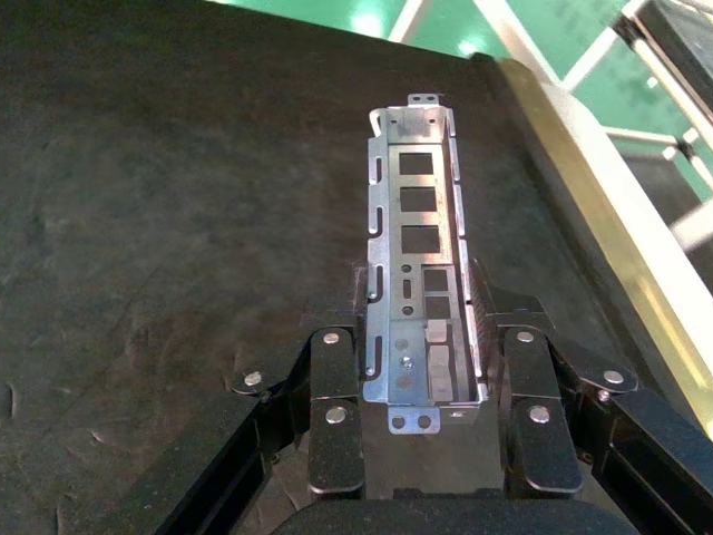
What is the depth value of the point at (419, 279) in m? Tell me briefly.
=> Depth: 0.158m.
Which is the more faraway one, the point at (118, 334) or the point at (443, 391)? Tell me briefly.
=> The point at (118, 334), I'd say.
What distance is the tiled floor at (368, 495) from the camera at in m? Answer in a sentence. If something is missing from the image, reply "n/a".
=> n/a
